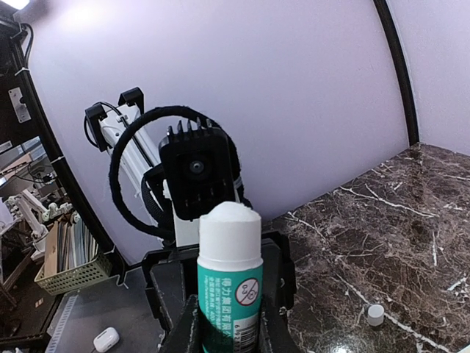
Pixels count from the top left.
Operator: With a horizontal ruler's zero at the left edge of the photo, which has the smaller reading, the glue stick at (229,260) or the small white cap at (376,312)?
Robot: the glue stick
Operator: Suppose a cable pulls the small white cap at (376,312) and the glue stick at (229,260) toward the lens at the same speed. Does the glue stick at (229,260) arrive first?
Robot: yes
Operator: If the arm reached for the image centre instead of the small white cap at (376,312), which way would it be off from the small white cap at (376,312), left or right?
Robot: left
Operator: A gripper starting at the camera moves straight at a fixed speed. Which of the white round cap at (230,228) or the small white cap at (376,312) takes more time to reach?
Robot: the small white cap
